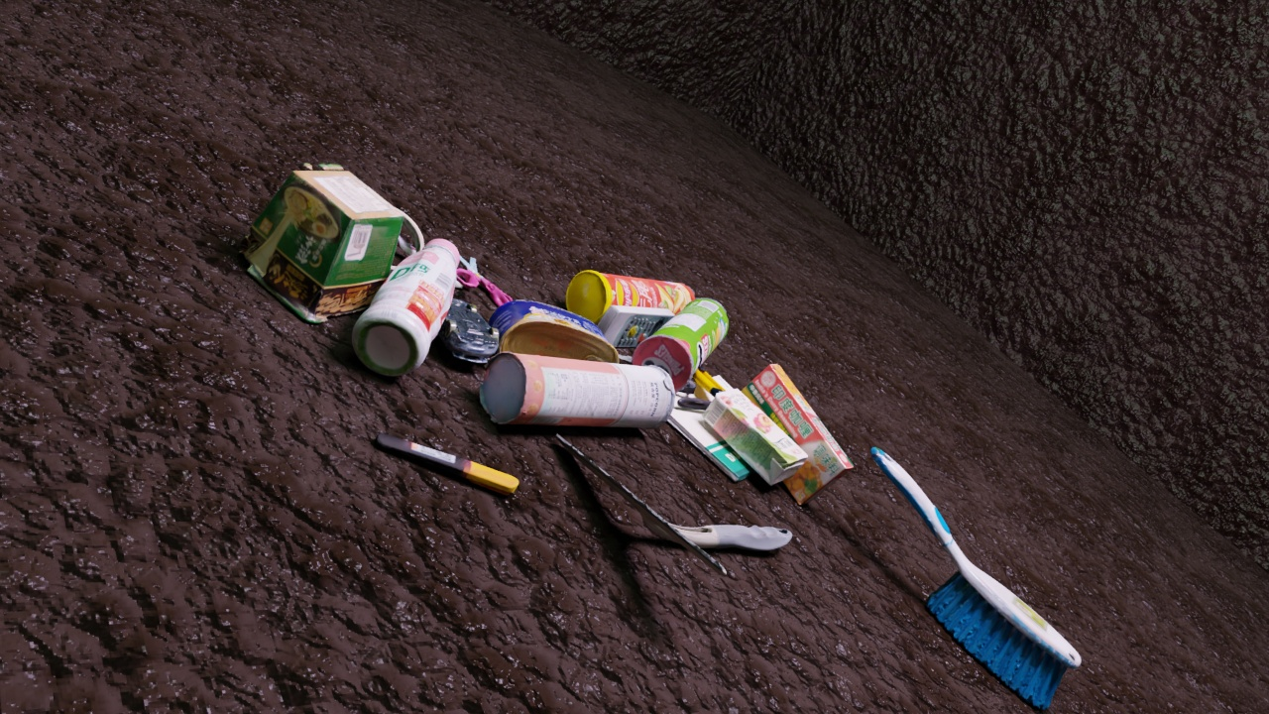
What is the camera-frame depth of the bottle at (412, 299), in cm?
88.1
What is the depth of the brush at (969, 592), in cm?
101.7
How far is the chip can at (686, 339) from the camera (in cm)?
113.2
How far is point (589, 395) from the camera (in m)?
0.891
